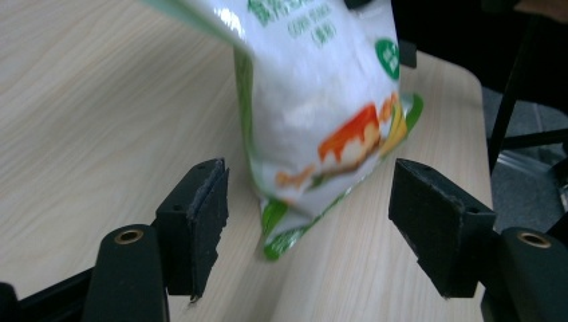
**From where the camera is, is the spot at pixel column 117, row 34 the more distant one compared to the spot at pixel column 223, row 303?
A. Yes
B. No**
A. Yes

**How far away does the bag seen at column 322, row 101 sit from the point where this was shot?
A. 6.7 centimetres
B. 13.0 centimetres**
B. 13.0 centimetres

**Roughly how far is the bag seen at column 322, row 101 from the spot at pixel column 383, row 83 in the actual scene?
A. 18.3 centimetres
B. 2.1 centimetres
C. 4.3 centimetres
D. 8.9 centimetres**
C. 4.3 centimetres

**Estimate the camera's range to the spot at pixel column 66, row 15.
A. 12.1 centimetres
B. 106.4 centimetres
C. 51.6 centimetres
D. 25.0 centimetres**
D. 25.0 centimetres

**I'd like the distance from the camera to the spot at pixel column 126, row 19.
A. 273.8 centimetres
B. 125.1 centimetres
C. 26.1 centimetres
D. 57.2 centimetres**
C. 26.1 centimetres

